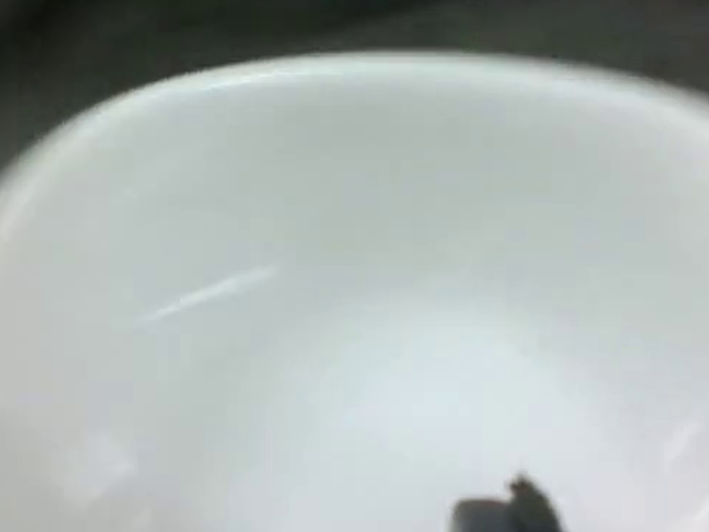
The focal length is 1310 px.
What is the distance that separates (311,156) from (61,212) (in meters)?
0.036

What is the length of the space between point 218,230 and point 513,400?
0.161 ft

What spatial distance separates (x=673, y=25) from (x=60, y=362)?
0.104 metres

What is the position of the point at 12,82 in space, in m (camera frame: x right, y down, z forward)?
(-0.054, -0.029, 0.208)

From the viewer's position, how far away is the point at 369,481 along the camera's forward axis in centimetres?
19.0

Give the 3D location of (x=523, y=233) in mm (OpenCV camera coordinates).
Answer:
(24, -5, 188)

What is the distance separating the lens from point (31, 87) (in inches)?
8.16

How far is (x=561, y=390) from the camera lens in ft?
0.623

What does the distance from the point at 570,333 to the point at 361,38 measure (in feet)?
0.184

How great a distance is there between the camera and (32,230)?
0.186 metres

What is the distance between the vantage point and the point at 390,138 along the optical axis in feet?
0.611

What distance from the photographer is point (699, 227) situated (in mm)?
182

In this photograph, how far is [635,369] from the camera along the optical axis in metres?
0.187

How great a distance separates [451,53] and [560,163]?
0.029 metres

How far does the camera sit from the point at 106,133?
0.609ft

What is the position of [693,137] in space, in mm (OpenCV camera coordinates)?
(46, -18, 181)

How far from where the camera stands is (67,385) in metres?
0.186

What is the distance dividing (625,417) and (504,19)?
63 mm
